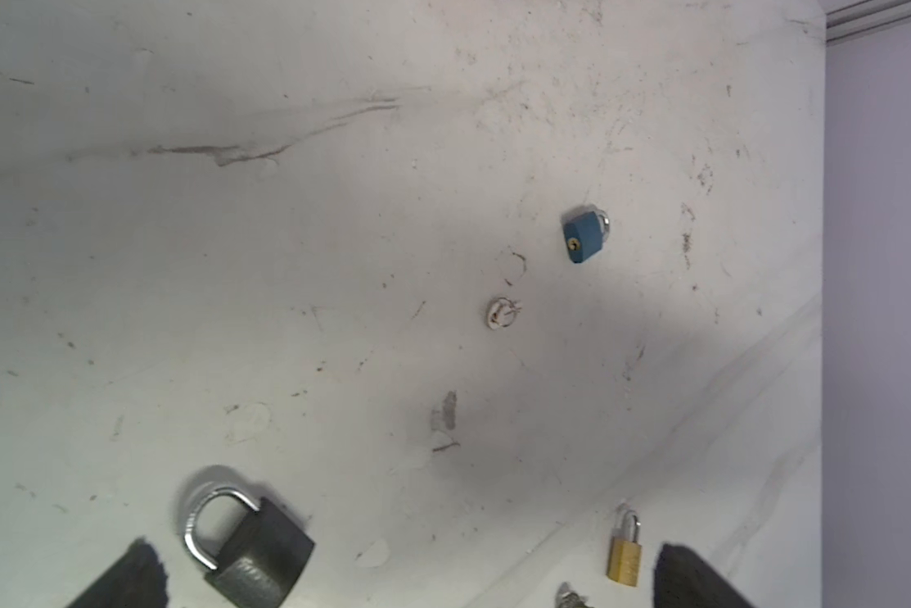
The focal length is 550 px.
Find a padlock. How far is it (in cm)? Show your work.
Pixel: (264, 553)
Opposite edges: (194, 503), (293, 586)
Span in pixels = sqrt((293 - 194)**2 + (586 - 503)**2) = 129 px
True span ~ 4.7 cm
Depth = focal length * true span / span in pixels = 550 * 4.7 / 129 = 20.0 cm
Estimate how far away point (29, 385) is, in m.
0.171
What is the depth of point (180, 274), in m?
0.201
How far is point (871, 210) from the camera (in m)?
0.692
